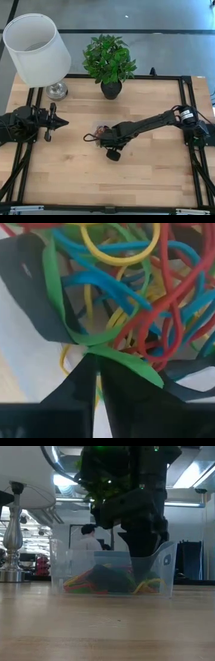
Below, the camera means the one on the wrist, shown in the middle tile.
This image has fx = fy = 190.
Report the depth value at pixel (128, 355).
approx. 9 cm
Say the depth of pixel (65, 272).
approx. 9 cm
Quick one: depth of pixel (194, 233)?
approx. 9 cm
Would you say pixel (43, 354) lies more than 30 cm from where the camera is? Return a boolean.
false
